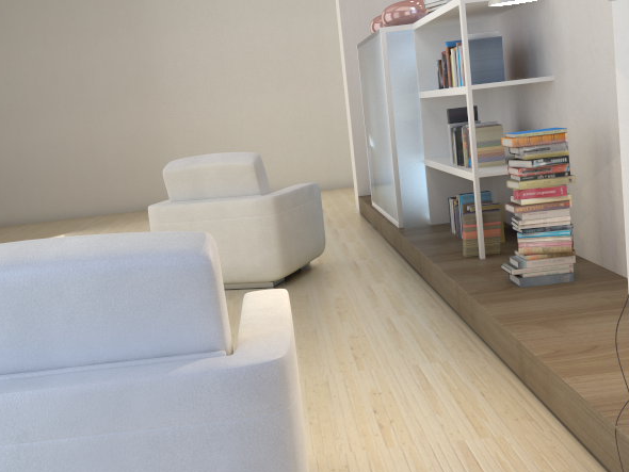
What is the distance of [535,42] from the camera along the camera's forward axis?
5321mm

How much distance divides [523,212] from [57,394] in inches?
112

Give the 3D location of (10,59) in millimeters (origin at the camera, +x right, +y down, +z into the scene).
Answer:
(-3883, -2258, 11916)

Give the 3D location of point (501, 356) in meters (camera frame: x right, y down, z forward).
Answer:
(0.74, 0.48, 3.77)

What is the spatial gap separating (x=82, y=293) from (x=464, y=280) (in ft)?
9.62

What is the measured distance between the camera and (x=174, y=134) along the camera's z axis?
12.1 metres

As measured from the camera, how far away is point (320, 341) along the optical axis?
440 centimetres

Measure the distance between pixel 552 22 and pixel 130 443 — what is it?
3.77m

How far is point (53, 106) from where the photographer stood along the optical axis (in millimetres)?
12024

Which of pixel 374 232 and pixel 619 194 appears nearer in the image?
pixel 619 194

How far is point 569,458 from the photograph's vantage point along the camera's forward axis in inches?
108

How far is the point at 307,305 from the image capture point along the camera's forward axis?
206 inches

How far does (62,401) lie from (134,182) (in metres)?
10.5

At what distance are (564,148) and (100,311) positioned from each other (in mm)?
2822

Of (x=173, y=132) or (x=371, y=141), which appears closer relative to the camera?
(x=371, y=141)

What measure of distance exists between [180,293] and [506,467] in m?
1.24

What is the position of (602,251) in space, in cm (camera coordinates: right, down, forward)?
(137, 8, 460)

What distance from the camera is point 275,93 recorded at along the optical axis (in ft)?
39.9

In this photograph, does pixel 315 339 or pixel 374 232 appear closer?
pixel 315 339

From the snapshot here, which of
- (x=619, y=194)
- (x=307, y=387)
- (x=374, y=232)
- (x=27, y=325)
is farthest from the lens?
(x=374, y=232)

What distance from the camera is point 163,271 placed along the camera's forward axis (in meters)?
1.97

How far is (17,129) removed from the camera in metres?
12.0

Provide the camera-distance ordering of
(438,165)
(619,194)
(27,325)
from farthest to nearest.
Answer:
(438,165)
(619,194)
(27,325)
